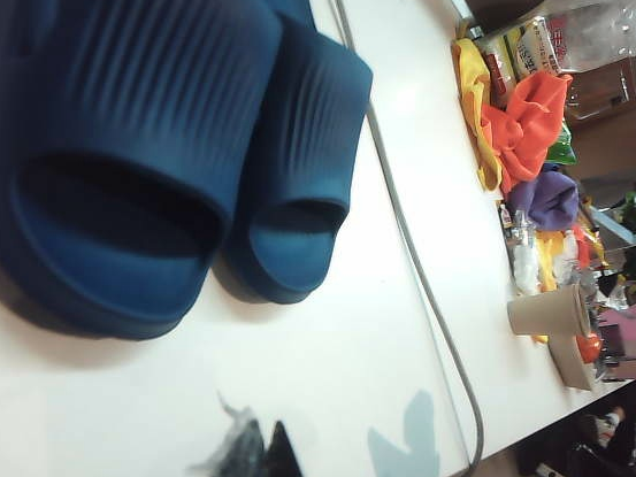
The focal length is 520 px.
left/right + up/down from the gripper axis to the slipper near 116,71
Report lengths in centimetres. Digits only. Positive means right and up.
[-6.4, 3.8]
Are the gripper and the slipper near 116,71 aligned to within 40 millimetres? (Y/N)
N
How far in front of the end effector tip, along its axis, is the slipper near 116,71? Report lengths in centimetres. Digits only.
12.9
